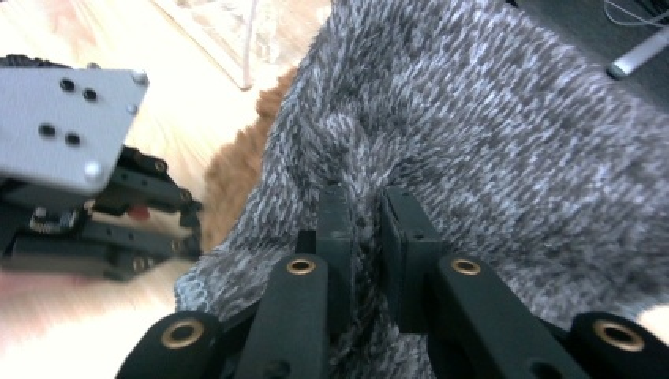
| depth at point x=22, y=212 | 129 mm. |
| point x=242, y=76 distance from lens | 300 mm. |
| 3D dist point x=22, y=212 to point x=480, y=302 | 159 mm. |
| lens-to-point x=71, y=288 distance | 216 mm. |
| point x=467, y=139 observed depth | 130 mm. |
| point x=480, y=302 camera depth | 60 mm. |
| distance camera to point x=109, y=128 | 121 mm. |
